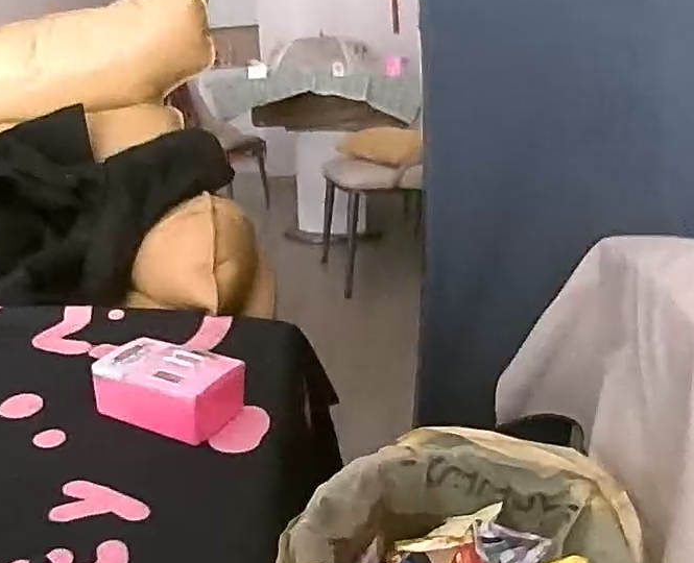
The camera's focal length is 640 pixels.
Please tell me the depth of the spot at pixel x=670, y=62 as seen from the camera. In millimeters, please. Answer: ~529 millimeters
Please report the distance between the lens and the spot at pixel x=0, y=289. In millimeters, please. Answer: ~729 millimeters
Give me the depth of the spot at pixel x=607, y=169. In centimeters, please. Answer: ~56.7 centimeters
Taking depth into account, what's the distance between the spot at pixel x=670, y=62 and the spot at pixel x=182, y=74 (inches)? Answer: ~38.5 inches
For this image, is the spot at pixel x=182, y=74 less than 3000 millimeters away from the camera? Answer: Yes
